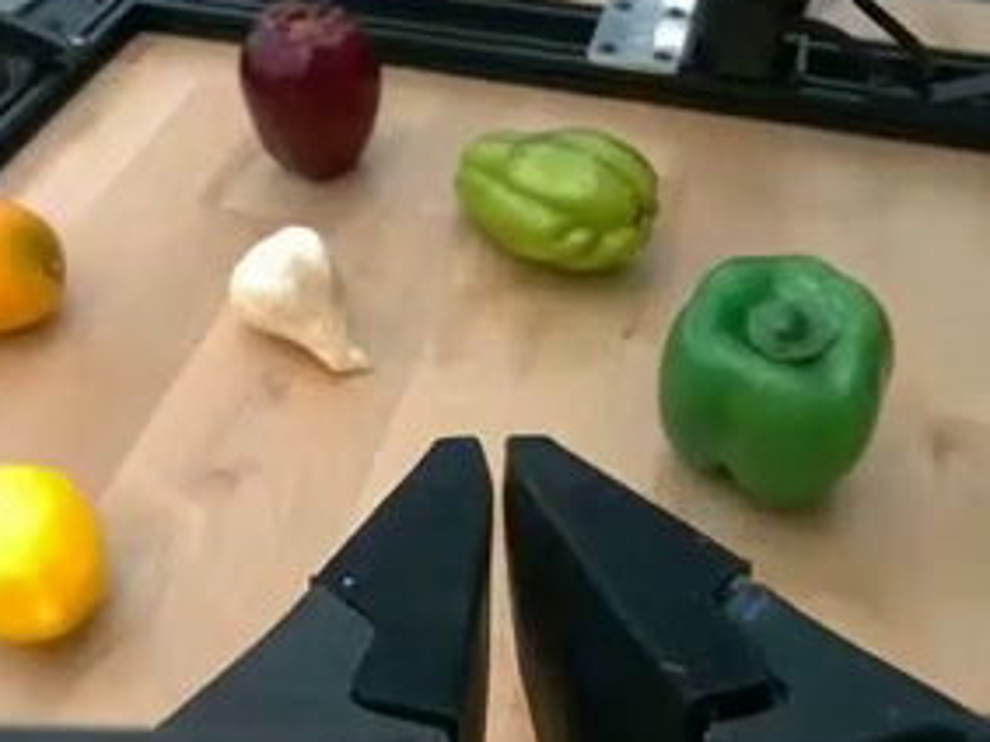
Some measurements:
After rotating the frame by 180°, which direction from the yellow lemon at pixel (29, 565), left or right, would you look to find the garlic at pixel (285, 295)?
left
Is it false that the yellow lemon at pixel (29, 565) sits left of the photo's centre?
no
From the camera's view, which side of the pepper at pixel (781, 344) faces away from the garlic at pixel (285, 295), left or right, so a sideways reach there won't hit the garlic at pixel (285, 295)?
right
